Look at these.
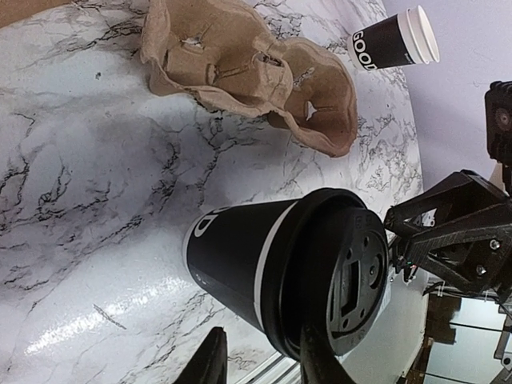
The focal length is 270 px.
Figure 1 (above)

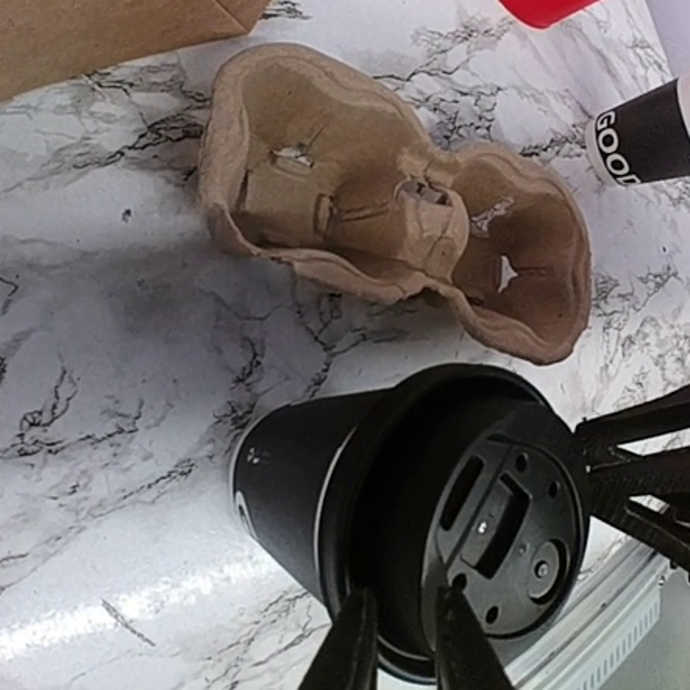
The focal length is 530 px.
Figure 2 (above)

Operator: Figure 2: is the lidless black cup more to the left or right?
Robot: Right.
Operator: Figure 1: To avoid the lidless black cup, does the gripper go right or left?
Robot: Left.
